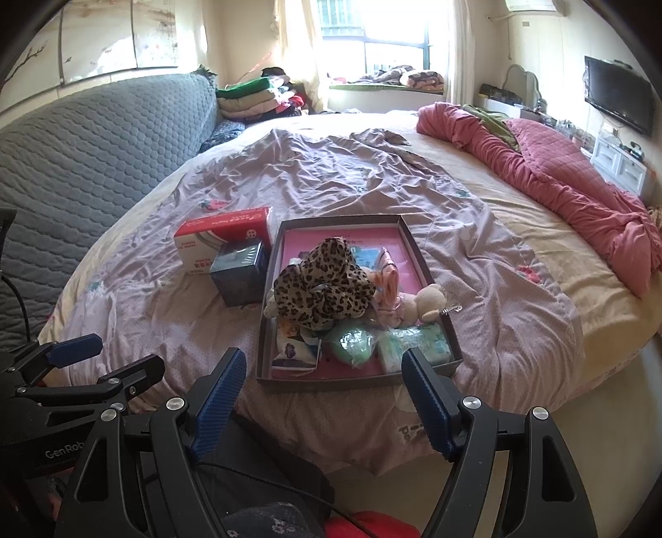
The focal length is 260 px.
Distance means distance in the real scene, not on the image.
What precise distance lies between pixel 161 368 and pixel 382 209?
19.82 inches

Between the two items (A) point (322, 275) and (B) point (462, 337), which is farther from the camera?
(B) point (462, 337)

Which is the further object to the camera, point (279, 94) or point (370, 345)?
point (279, 94)

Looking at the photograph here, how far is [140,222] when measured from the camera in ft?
1.993

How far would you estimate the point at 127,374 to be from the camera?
0.107m

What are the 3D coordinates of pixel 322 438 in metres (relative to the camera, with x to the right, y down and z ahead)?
(-0.004, 0.180, 0.258)

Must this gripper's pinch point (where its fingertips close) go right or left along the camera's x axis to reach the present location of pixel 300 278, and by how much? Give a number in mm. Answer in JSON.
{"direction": "left", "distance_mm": 27}

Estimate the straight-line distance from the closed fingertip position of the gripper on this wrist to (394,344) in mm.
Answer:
157

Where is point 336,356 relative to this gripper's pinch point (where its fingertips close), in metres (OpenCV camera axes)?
(0.010, 0.040, 0.128)

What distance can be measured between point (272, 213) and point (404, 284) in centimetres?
24.6

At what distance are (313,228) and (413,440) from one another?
1.259ft

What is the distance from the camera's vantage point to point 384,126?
1183 mm

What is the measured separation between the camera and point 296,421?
26.0 cm

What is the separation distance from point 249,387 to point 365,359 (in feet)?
0.459

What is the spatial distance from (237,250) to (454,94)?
317.7cm

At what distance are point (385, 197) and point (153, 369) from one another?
53.4 cm

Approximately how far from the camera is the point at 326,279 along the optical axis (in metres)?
0.264

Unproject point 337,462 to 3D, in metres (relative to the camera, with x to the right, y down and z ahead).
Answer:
(0.015, 0.235, 0.278)

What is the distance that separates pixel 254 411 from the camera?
262mm

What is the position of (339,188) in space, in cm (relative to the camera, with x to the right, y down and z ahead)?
(3.4, -24.2, 61.8)

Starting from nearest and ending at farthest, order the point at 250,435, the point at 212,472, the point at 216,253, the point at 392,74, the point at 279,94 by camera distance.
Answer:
the point at 212,472
the point at 250,435
the point at 216,253
the point at 279,94
the point at 392,74

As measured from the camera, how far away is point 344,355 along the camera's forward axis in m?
0.246

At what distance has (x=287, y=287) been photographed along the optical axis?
0.262 meters

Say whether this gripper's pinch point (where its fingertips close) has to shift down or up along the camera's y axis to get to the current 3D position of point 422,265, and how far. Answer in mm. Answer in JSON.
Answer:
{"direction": "up", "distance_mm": 63}

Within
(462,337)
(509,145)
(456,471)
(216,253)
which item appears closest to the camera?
(456,471)

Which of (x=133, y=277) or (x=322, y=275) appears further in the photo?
(x=133, y=277)

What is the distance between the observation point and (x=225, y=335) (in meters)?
0.328
